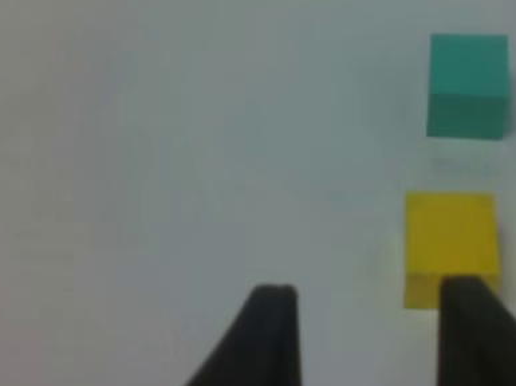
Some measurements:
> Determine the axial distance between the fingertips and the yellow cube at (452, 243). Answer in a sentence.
The fingertips would draw level with the yellow cube at (452, 243) after a forward move of 210 mm.
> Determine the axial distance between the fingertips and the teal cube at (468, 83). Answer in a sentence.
The fingertips would draw level with the teal cube at (468, 83) after a forward move of 283 mm.
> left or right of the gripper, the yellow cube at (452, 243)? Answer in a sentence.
With respect to the fingers, the yellow cube at (452, 243) is located on the right.
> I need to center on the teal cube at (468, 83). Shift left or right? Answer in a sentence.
The teal cube at (468, 83) is positioned to the gripper's right.
